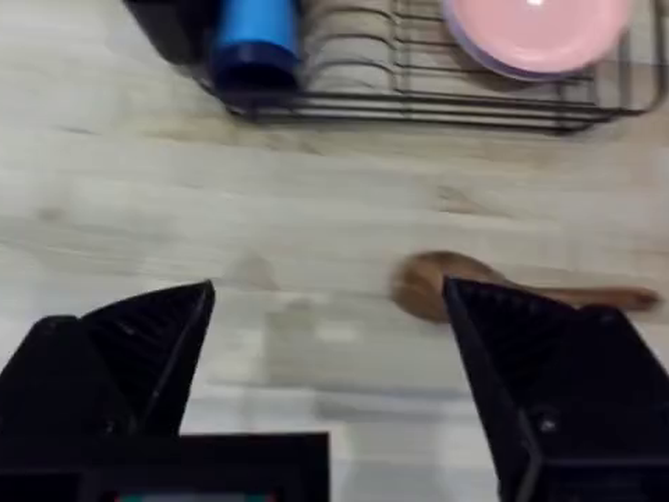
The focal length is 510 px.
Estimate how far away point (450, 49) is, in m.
0.52
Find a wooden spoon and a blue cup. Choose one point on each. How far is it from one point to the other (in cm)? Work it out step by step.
Wooden spoon: pixel (421, 271), depth ≈ 48.0 cm
Blue cup: pixel (254, 57), depth ≈ 41.1 cm
Offset across the image ≈ 23.0 cm
Depth offset = 48.0 − 41.1 = 6.9 cm
Straight-line distance = √(offset across the image² + depth offset²) = √(23.0² + 6.9²) = 24.0 cm
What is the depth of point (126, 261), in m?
0.47
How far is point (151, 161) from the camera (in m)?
0.49
